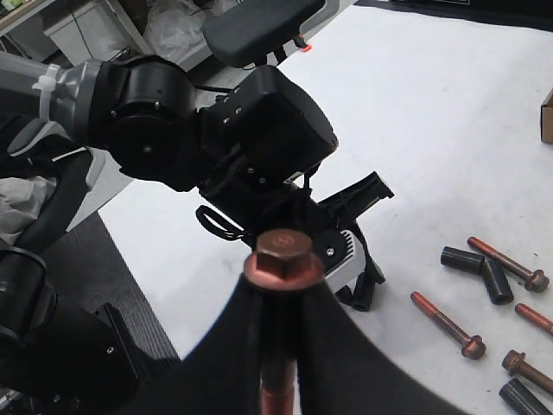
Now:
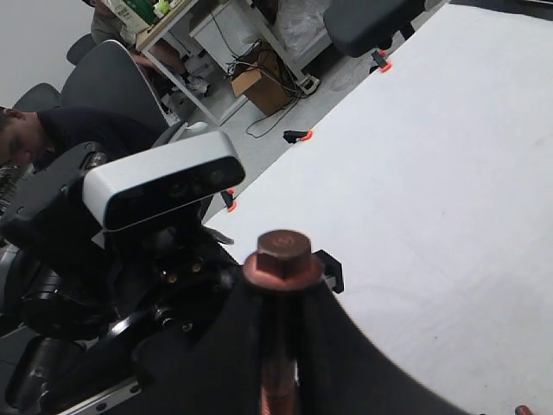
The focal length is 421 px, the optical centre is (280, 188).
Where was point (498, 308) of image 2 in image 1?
[439, 188]
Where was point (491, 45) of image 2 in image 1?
[394, 32]
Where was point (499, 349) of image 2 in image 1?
[447, 212]
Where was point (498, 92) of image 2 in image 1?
[407, 61]
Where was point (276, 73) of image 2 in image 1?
hidden
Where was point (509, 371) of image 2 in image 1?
[457, 222]
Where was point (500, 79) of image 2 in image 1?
[407, 53]
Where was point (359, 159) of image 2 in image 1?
hidden
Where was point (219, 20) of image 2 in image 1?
[81, 22]
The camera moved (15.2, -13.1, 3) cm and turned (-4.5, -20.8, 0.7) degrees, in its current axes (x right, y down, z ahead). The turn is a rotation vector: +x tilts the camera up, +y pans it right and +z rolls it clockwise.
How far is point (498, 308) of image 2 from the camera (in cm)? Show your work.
In image 1: (439, 188)
Lens distortion: small
Without the rotation = (439, 188) rotated by (4.5, 20.8, -0.7) degrees = (653, 147)
Parallax in y = 147 − 308 = -161 px
Pixels from centre = 147 − 188 = -41 px
Depth = (focal length × move down − pixels from centre × move ahead) / parallax = (421 × (-13.1) − (-41) × 3) / (-161) = (-5515.1 − (-123)) / (-161) = -5392.1 / (-161) = 33.5 cm
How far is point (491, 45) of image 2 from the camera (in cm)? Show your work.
In image 1: (394, 32)
Lens distortion: small
Without the rotation = (394, 32) rotated by (4.5, 20.8, -0.7) degrees = (591, -45)
Parallax in x = 591 − 491 = 100 px
Pixels from centre = 591 − 280 = 311 px
Depth = (focal length × move right − pixels from centre × move ahead) / parallax = (421 × 15.2 − 311 × 3) / 100 = (6399.2 − 933) / 100 = 5466.2 / 100 = 54.7 cm
